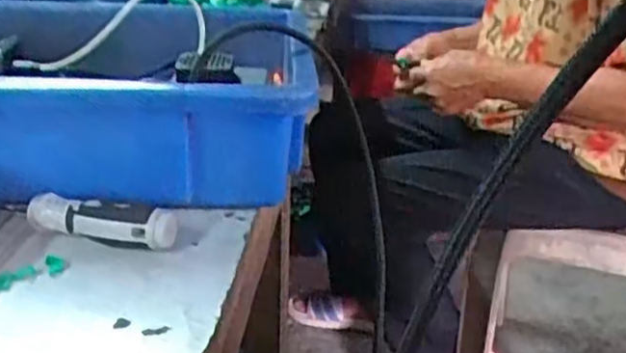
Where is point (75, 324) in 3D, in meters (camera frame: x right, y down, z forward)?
(-0.103, 0.064, 0.301)

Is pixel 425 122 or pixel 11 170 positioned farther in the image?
pixel 425 122

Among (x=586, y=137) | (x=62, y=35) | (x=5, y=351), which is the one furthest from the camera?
(x=586, y=137)

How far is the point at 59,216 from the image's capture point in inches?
14.41

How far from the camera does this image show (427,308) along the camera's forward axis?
1127 mm

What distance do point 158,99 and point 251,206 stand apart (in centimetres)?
8.5

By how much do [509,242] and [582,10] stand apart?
0.327m

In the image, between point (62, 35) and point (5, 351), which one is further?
point (62, 35)

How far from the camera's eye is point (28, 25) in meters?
0.693

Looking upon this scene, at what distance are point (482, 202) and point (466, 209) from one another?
28 millimetres

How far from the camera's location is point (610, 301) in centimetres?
154.6

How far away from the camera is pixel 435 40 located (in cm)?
111.9

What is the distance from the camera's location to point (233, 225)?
15.67 inches

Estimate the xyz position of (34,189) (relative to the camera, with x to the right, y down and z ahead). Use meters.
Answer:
(-0.158, 0.007, 0.393)

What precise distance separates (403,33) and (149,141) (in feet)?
5.614

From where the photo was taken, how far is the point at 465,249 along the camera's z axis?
105.4 centimetres

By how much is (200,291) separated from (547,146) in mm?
742

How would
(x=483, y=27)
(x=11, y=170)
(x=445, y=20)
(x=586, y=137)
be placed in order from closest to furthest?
(x=11, y=170)
(x=586, y=137)
(x=483, y=27)
(x=445, y=20)

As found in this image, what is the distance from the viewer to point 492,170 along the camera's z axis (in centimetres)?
96.9

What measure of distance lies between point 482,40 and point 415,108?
0.167m

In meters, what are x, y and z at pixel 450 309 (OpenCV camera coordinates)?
(0.224, 0.216, 1.129)

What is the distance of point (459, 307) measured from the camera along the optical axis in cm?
112.5

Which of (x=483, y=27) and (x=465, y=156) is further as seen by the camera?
(x=483, y=27)
